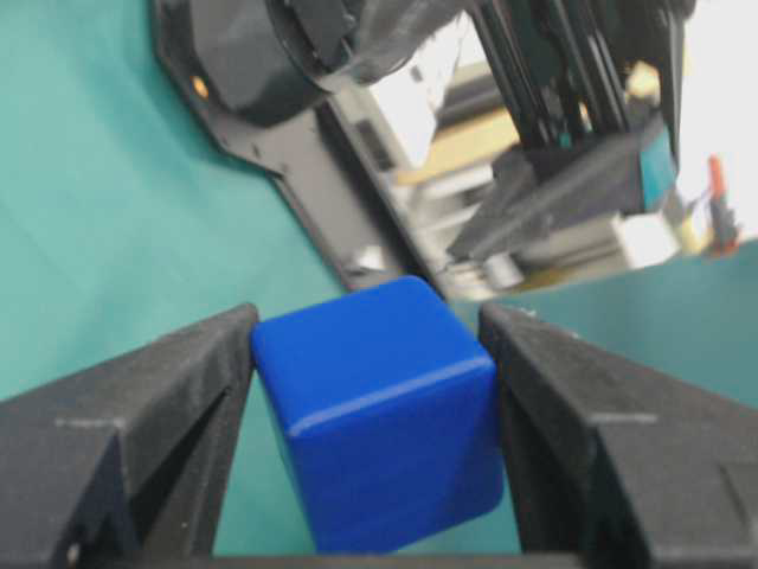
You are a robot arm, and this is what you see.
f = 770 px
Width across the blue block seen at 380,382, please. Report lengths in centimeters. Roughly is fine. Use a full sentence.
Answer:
The physical width of the blue block seen at 380,382 comes out to 3 centimeters.
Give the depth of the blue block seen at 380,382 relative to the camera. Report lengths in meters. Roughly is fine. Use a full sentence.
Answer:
The blue block seen at 380,382 is at a depth of 0.12 meters.
